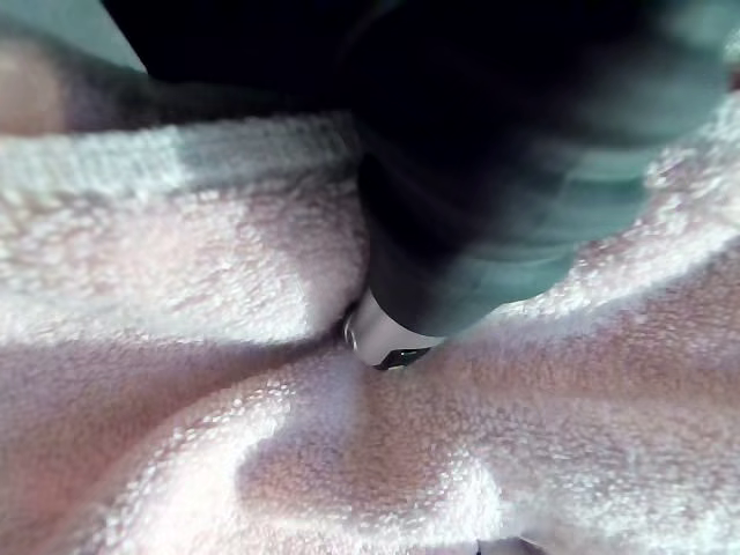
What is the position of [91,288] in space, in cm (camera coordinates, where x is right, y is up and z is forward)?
(-6.8, 0.0, 8.2)

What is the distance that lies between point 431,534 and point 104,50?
15.2 cm

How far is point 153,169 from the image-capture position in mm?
74

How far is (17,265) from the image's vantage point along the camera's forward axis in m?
0.077

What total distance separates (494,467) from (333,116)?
8.8 cm

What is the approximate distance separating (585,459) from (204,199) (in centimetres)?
10.3

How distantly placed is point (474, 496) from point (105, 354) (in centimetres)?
9.8

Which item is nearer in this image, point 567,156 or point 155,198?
point 567,156

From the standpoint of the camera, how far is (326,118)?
0.248ft

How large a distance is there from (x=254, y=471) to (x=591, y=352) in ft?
0.280

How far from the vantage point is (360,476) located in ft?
0.269

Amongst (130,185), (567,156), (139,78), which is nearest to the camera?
(567,156)

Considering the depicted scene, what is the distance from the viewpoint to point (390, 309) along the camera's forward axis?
7.3cm

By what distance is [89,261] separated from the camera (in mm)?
79

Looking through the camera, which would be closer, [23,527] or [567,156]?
[567,156]

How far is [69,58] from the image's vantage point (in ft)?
0.302

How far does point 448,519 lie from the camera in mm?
80

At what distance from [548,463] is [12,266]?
0.128 meters

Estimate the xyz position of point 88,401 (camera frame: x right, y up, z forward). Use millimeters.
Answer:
(-74, -29, 89)

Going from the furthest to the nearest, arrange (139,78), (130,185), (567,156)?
(139,78) > (130,185) > (567,156)

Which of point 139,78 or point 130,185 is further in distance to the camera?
point 139,78

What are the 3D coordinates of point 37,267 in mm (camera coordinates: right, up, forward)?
(-77, 5, 78)

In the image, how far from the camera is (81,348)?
3.54 inches
